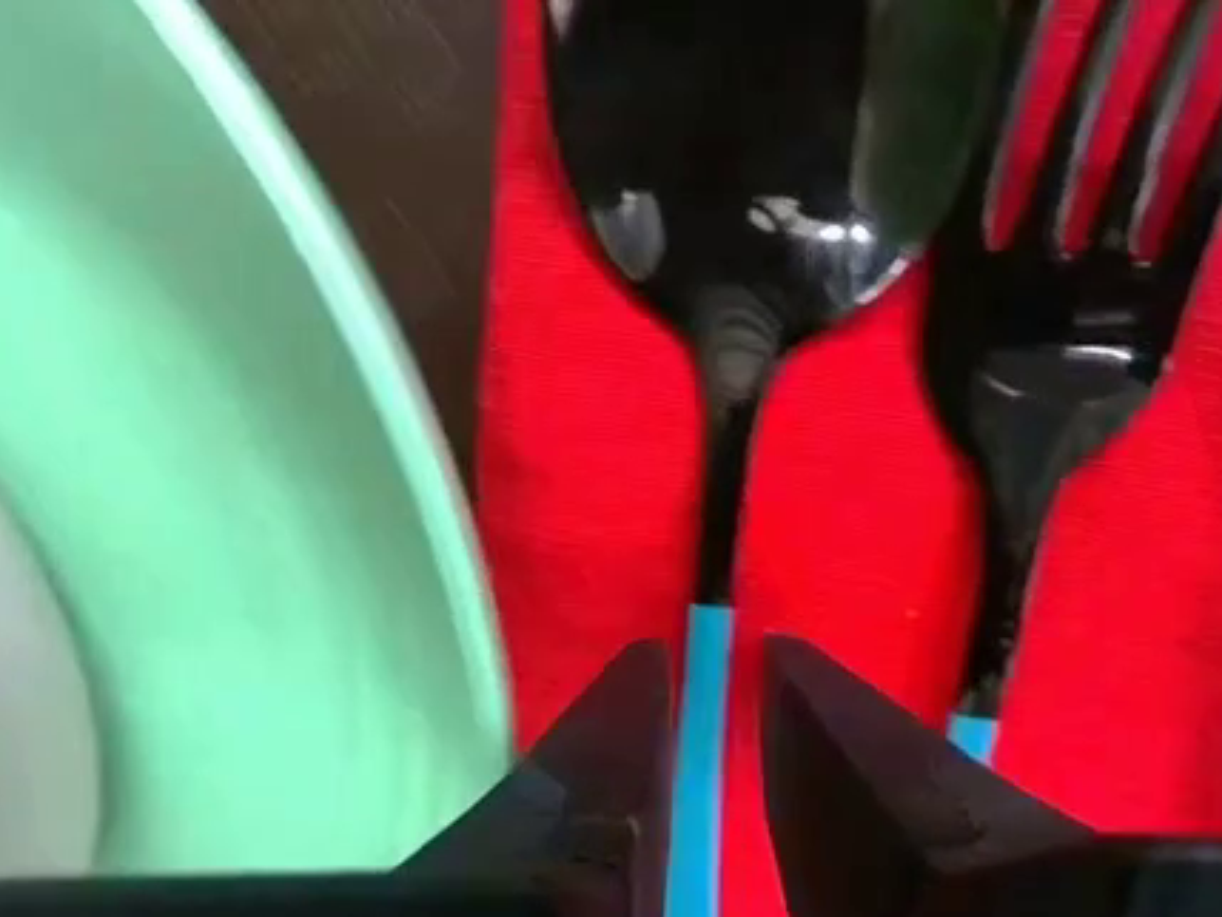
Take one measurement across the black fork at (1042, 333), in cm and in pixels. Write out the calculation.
True size ≈ 2.4 cm
Edges: (933, 286), (1153, 381)
Apparent size = √((1153 - 933)² + (381 - 286)²) = 240 px
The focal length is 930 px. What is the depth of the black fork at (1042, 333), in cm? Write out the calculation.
Distance from the camera = focal length · true size / apparent size = 930 · 2.4 / 240 = 9.3 cm
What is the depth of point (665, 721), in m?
0.084
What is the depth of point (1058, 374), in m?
0.093
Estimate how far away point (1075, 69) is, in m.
0.084
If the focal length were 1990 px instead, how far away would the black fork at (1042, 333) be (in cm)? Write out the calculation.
Distance from the camera = focal length · true size / apparent size = 1990 · 2.4 / 240 = 19.9 cm
